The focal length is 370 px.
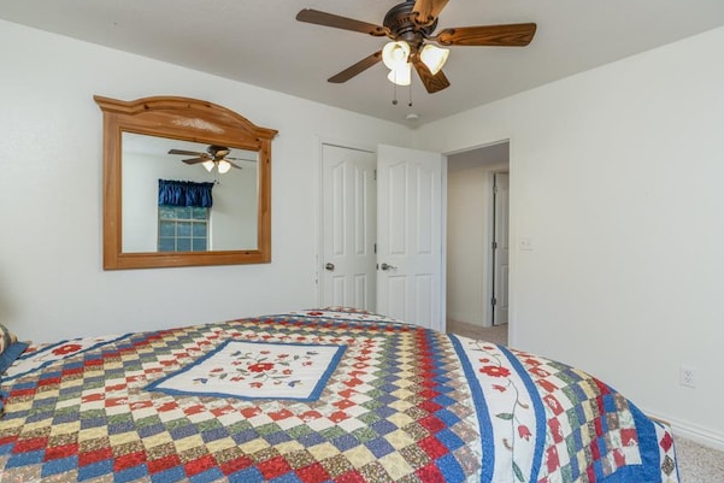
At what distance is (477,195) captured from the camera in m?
4.91

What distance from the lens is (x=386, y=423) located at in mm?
934

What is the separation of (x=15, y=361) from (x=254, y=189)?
1.84 m

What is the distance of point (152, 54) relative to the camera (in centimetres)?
243

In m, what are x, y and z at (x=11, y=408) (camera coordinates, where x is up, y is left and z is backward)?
(-0.45, 0.94, -0.99)

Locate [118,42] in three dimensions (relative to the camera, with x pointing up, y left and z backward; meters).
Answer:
(1.22, 1.49, -2.28)

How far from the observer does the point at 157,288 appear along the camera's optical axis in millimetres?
2532

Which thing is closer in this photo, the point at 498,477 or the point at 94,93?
the point at 498,477

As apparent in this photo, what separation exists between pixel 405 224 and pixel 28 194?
2712 millimetres

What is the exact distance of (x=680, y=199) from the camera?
228cm

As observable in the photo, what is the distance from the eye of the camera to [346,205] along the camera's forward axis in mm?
3490

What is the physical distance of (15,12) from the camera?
6.44 feet

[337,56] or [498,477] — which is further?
[337,56]

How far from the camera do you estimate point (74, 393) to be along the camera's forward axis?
3.58 feet

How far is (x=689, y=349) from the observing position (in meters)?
2.24

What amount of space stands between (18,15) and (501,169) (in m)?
4.53

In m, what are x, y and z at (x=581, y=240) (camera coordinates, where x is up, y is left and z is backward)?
(0.01, -1.58, -2.72)

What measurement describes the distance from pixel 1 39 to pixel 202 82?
1.06 metres

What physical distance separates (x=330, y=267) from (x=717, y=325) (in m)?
2.60

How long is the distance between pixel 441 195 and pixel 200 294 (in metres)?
2.43

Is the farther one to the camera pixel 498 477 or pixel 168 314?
pixel 168 314

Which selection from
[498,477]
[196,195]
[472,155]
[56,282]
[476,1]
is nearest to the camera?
[498,477]

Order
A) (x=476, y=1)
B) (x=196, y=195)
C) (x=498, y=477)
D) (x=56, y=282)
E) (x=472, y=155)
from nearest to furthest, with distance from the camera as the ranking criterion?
(x=498, y=477) < (x=476, y=1) < (x=56, y=282) < (x=196, y=195) < (x=472, y=155)
